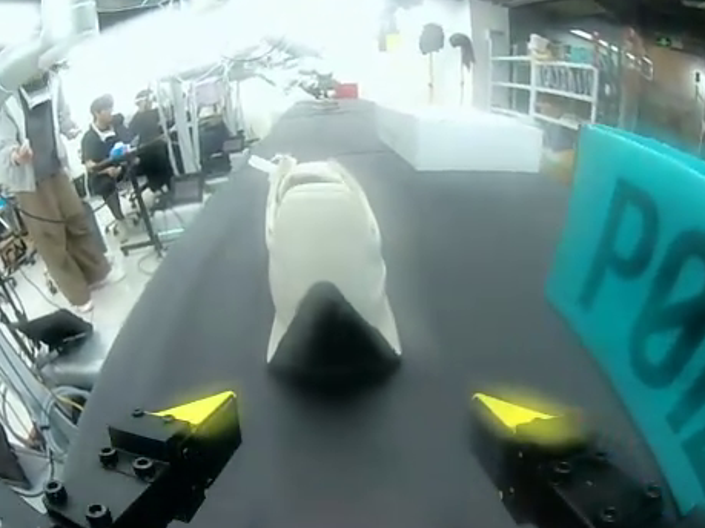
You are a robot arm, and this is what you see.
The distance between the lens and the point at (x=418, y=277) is one foot.
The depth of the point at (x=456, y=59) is thirteen feet.
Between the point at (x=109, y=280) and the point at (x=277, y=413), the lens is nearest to the point at (x=277, y=413).
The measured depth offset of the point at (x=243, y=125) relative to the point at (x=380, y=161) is ten feet.
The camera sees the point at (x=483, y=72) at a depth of fourteen feet.
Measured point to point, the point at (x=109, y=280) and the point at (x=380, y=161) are seven feet apart.
